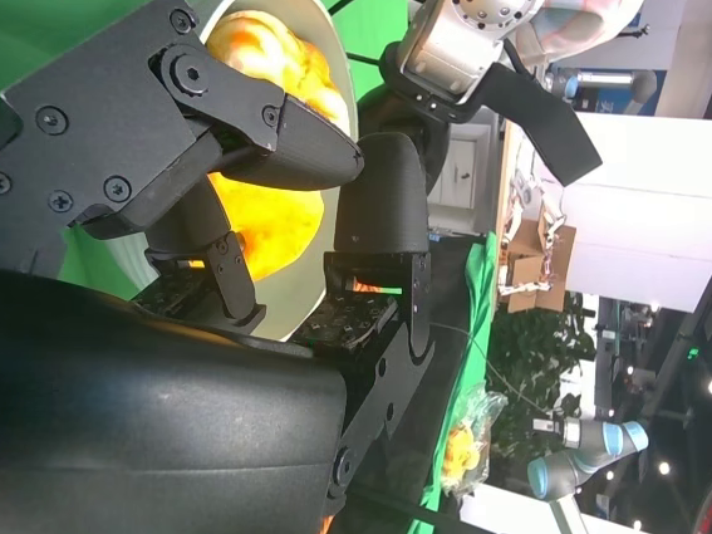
How much more remote from the camera is the spot at pixel (x=561, y=230) than the spot at pixel (x=669, y=121) in cm? Reply in plain English. Answer: 31 cm, approximately.
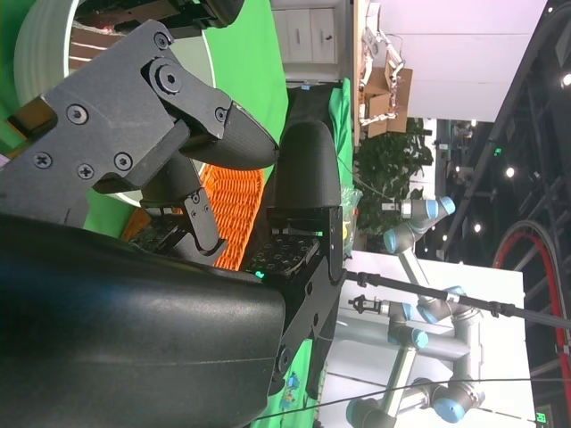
How much more remote from the camera is the spot at pixel (x=470, y=117) than the spot at pixel (x=326, y=346) in cm? Reply in plain English. Answer: 118 cm, approximately.
